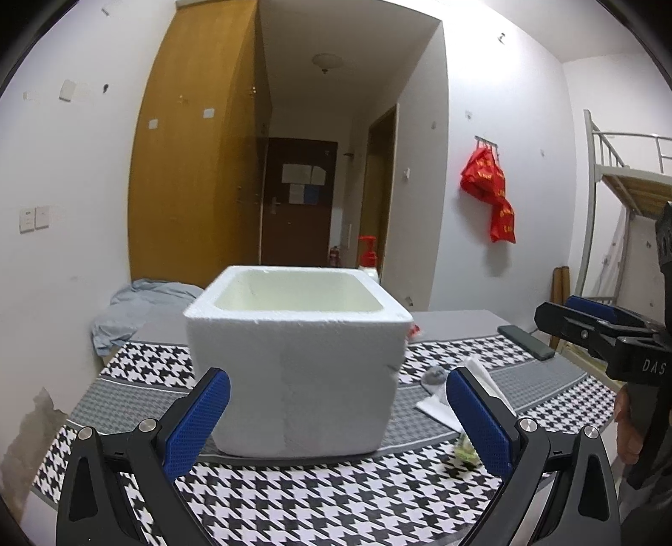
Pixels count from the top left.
Operator: So how far is the surface at x=482, y=180 from the surface at x=465, y=120?
Options: 98 mm | 204 mm | 426 mm | 47 mm
Robot: 426 mm
Operator: What's the 3D distance the surface at x=189, y=173 to the surface at x=190, y=141?
Options: 189 mm | 517 mm | 312 mm | 855 mm
Robot: 189 mm
Operator: the surface at x=189, y=173 or the surface at x=423, y=335 nearer to camera
Options: the surface at x=423, y=335 | the surface at x=189, y=173
Robot: the surface at x=423, y=335
